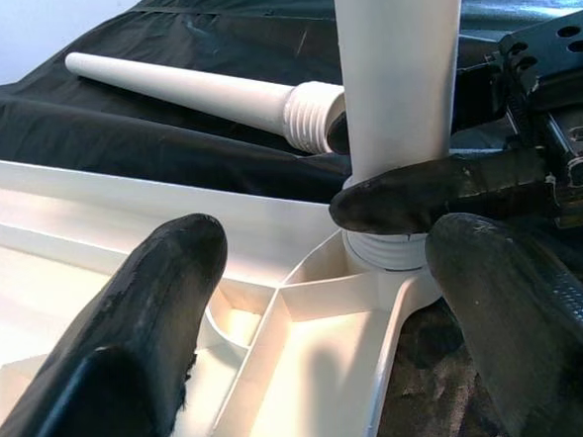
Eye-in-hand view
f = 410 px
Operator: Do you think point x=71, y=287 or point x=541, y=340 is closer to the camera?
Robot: point x=541, y=340
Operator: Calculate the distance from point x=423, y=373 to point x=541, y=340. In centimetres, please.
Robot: around 12.1 cm
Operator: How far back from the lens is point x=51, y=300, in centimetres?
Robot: around 23.4 cm
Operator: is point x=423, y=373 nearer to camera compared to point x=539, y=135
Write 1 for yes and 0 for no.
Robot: 0
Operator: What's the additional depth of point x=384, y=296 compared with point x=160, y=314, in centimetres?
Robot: around 10.7 cm
